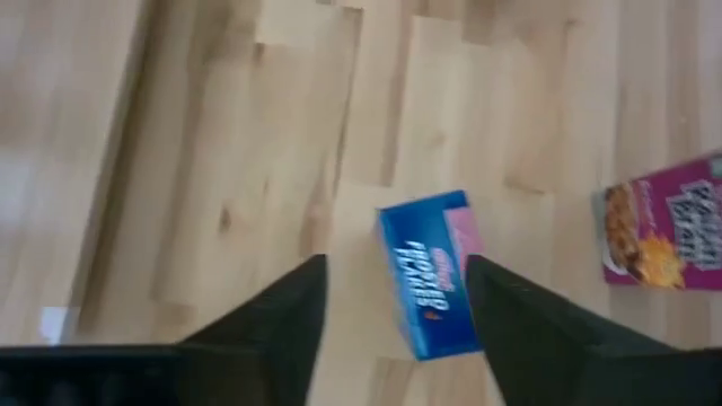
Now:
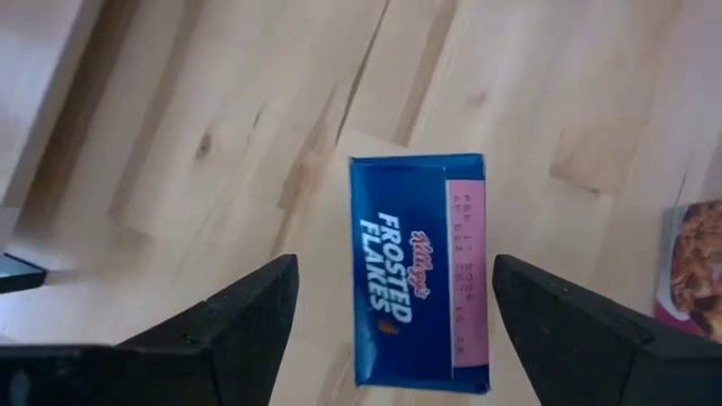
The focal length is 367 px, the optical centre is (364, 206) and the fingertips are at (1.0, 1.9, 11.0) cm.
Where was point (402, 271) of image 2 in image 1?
[434, 276]
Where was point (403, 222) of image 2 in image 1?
[425, 244]
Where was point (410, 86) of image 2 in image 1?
[384, 139]
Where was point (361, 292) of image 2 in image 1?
[408, 296]
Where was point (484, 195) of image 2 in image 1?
[472, 216]
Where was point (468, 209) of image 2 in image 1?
[464, 227]
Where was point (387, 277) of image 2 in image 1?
[424, 283]
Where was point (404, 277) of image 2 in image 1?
[436, 281]
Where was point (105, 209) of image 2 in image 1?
[146, 291]
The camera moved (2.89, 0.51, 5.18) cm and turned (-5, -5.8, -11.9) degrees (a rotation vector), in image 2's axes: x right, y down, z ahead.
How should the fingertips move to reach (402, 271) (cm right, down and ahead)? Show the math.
Match in image 1: (434, 276)
Lens distortion: small
Corrected for the turn = (434, 276) rotated by (5, 5.8, 11.9) degrees = (459, 262)
Parallax in x = 459 - 402 = 57 px
Pixels from centre = 459 - 364 = 95 px
Depth = (focal length × move right - pixels from centre × move ahead) / parallax = (367 × 2.89 - 95 × 5.18) / 57 = (1060.63 - 492.1) / 57 = 568.53 / 57 = 10.0 cm
Right of the camera = (x - centre x) × depth / focal length = (402 - 364) × 10.0 / 367 = 1.0 cm
Down from the camera = (y - centre y) × depth / focal length = (271 - 206) × 10.0 / 367 = 1.8 cm
Offset = (right, down, depth) - fingertips = (1.0, 1.8, 10.0) - (1.0, 1.9, 11.0) = (0.0, -0.1, -1.0) cm
If I closed now, would that point be between the fingertips? yes
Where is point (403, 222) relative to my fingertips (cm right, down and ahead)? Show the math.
Match in image 1: (425, 244)
Lens distortion: small
Corrected for the turn = (425, 244) rotated by (5, 5.8, 11.9) degrees = (457, 228)
Parallax in x = 457 - 403 = 54 px
Pixels from centre = 457 - 364 = 93 px
Depth = (focal length × move right - pixels from centre × move ahead) / parallax = (367 × 2.89 - 93 × 5.18) / 54 = (1060.63 - 481.74) / 54 = 578.89 / 54 = 10.7 cm
Right of the camera = (x - centre x) × depth / focal length = (403 - 364) × 10.7 / 367 = 1.1 cm
Down from the camera = (y - centre y) × depth / focal length = (222 - 206) × 10.7 / 367 = 0.5 cm
Offset = (right, down, depth) - fingertips = (1.1, 0.5, 10.7) - (1.0, 1.9, 11.0) = (0.1, -1.4, -0.3) cm
If I closed now, would that point be between the fingertips? maybe
